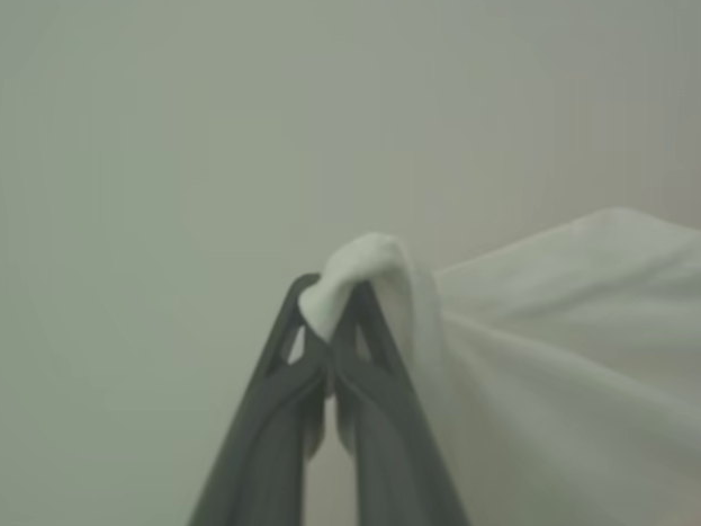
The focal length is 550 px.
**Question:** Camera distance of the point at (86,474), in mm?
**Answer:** 258

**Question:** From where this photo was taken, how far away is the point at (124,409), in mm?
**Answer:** 255

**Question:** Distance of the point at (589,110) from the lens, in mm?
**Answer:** 247

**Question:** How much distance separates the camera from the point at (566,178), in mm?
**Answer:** 250

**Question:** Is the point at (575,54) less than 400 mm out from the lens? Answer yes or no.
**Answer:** Yes.

